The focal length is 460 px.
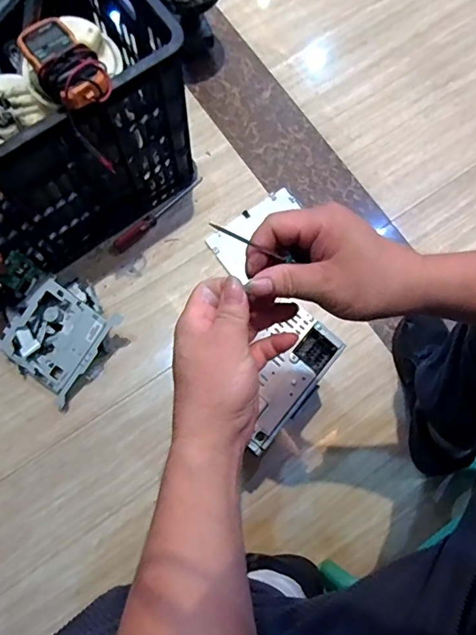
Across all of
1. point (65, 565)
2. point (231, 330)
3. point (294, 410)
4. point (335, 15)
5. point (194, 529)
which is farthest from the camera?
point (335, 15)

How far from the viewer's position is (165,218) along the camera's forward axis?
837mm

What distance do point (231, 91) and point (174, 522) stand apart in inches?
33.91

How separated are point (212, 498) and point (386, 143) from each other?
82.1cm

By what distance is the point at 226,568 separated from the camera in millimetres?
249

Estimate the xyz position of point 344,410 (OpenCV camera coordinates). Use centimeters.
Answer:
(17.8, 15.6, 74.5)

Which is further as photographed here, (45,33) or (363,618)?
(45,33)

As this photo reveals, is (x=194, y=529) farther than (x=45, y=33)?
No

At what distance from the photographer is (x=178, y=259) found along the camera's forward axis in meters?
0.819

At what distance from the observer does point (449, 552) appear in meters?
0.380

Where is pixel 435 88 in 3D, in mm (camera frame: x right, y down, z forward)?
(385, -442, 921)

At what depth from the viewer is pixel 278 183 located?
861 millimetres

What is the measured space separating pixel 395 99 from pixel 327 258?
752mm

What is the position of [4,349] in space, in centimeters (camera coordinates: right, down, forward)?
(-37.2, 5.3, 74.2)

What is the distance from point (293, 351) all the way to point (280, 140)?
488 mm

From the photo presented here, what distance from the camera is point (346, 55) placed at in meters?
0.950

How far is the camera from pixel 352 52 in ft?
3.116

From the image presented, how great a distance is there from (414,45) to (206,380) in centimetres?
95.4

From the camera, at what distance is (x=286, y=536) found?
683 mm

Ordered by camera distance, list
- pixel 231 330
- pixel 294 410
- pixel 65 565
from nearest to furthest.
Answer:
1. pixel 231 330
2. pixel 294 410
3. pixel 65 565

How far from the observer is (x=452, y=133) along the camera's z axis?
905 millimetres

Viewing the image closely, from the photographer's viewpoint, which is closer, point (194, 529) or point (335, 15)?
point (194, 529)

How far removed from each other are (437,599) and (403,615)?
0.035 m
